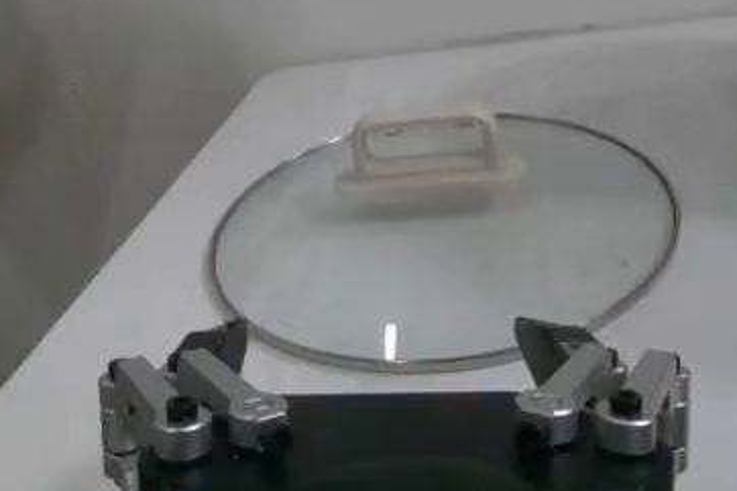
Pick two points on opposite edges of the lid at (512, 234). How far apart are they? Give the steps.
Real size ≈ 27.2 cm
Opposite edges: (210, 264), (678, 218)
Apparent size = sqrt((678 - 210)^2 + (264 - 218)^2) = 470 px
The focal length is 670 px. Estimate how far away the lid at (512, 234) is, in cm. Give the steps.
Distance from the camera = focal length * real size / apparent size = 670 * 27.2 / 470 = 38.8 cm
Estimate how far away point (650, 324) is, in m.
0.30
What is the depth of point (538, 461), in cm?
14.6
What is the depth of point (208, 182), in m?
0.53
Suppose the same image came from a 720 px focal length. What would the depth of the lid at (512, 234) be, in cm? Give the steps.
Distance from the camera = focal length * real size / apparent size = 720 * 27.2 / 470 = 41.7 cm
